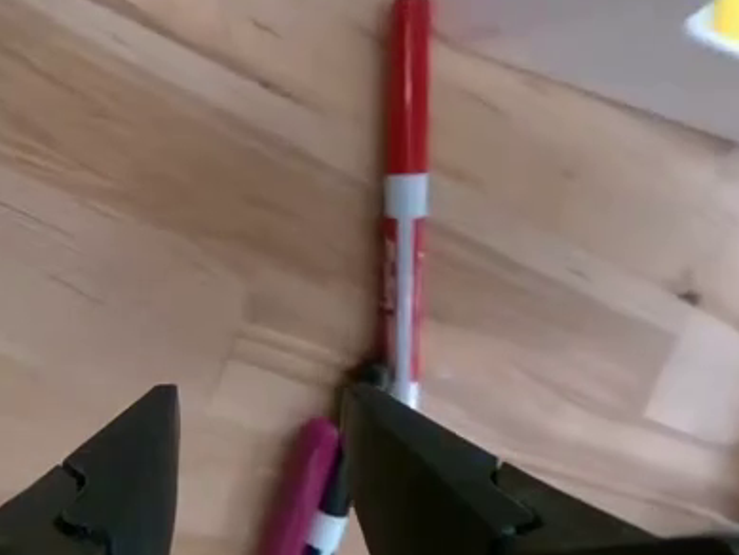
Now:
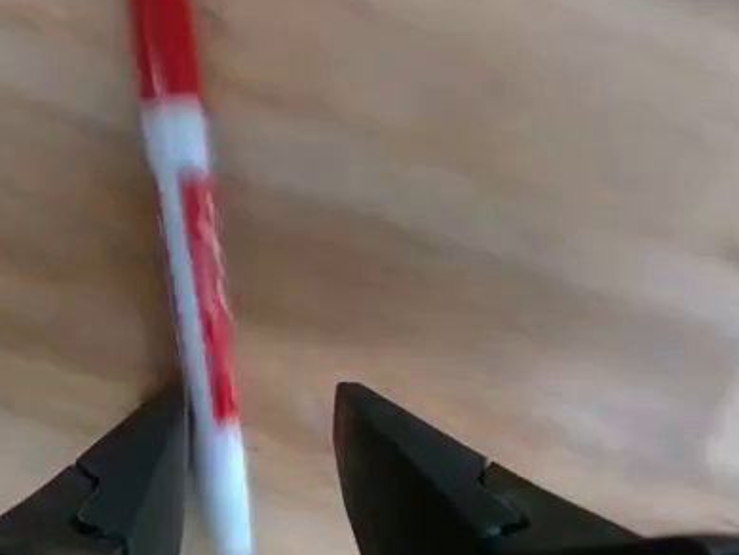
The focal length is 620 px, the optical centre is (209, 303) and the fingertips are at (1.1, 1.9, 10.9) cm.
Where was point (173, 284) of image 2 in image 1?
[397, 290]
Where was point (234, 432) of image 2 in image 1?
[414, 387]
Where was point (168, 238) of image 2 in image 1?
[398, 261]
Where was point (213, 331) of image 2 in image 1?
[414, 319]
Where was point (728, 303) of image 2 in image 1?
[666, 314]
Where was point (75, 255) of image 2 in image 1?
[326, 266]
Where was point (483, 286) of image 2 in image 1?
[541, 294]
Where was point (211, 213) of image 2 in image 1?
[425, 247]
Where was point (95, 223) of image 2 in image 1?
[342, 246]
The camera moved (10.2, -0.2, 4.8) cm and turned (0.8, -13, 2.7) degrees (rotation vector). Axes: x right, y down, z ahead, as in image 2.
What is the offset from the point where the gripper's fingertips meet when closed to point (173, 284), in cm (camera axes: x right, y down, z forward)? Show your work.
Match in image 1: (397, 290)
Lens distortion: small
Without the rotation = (397, 290) rotated by (-0.8, 13, -2.7) degrees = (564, 284)
Disparity in x = 564 − 173 = 391 px
Pixels from centre = 564 − 209 = 355 px
Depth = (focal length × move right − pixels from centre × move ahead) / disparity = (620 × 10.2 − 355 × 4.8) / 391 = (6324 − 1704) / 391 = 4620 / 391 = 11.8 cm
Right of the camera = (x − centre x) × depth / focal length = (173 − 209) × 11.8 / 620 = -0.7 cm
Down from the camera = (y − centre y) × depth / focal length = (284 − 303) × 11.8 / 620 = -0.4 cm
Offset = (right, down, depth) − fingertips = (-0.7, -0.4, 11.8) − (1.1, 1.9, 10.9) = (-1.8, -2.3, 0.9) cm
Is that point where the fingertips would close? no
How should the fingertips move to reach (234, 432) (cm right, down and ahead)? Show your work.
Match in image 1: (414, 387)
Lens distortion: small
Without the rotation = (414, 387) rotated by (-0.8, 13, -2.7) degrees = (591, 391)
Disparity in x = 591 − 234 = 357 px
Pixels from centre = 591 − 209 = 382 px
Depth = (focal length × move right − pixels from centre × move ahead) / disparity = (620 × 10.2 − 382 × 4.8) / 357 = (6324 − 1833.6) / 357 = 4490.4 / 357 = 12.6 cm
Right of the camera = (x − centre x) × depth / focal length = (234 − 209) × 12.6 / 620 = 0.5 cm
Down from the camera = (y − centre y) × depth / focal length = (432 − 303) × 12.6 / 620 = 2.6 cm
Offset = (right, down, depth) − fingertips = (0.5, 2.6, 12.6) − (1.1, 1.9, 10.9) = (-0.6, 0.7, 1.7) cm
Is that point where the fingertips would close? maybe
